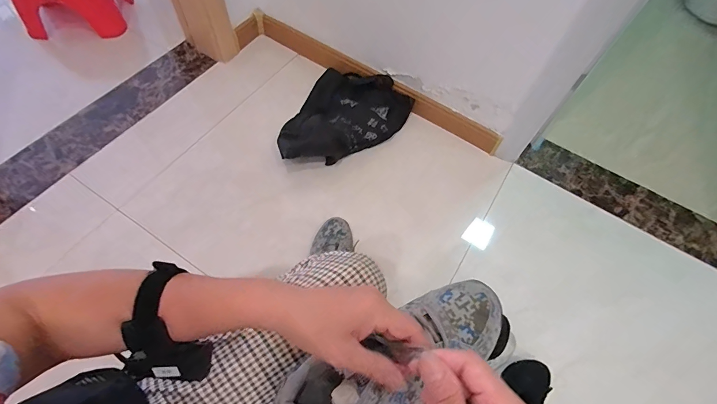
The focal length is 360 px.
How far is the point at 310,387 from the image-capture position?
41.1 centimetres

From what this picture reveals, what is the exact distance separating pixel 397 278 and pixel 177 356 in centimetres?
60.9

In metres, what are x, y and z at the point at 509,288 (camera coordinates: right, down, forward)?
(0.372, 0.212, 0.888)

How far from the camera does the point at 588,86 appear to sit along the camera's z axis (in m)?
1.180

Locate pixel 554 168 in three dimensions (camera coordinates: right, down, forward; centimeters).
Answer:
(59.9, -10.3, 109.9)

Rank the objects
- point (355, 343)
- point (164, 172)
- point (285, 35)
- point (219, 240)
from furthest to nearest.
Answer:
point (285, 35)
point (164, 172)
point (219, 240)
point (355, 343)

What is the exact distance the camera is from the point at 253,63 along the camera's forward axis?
1220 millimetres

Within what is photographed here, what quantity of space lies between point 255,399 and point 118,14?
57.69 inches

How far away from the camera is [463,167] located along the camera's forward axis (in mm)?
1024

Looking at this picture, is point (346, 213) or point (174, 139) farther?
point (174, 139)

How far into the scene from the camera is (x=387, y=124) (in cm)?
108.8

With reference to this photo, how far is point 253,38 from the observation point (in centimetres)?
126.4

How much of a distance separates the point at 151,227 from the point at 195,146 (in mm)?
275

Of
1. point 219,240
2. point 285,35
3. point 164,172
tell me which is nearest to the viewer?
point 219,240

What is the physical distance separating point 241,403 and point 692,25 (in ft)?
6.745

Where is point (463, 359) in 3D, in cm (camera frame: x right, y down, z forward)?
(7.3, 10.9, 25.0)

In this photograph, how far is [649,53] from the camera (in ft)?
4.190

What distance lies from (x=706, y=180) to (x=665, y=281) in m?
0.411

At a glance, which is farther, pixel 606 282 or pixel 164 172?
pixel 164 172

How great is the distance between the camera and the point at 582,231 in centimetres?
99.9

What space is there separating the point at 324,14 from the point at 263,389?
1313 millimetres

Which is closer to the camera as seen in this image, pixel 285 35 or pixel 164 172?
pixel 164 172

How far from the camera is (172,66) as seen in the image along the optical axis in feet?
3.889
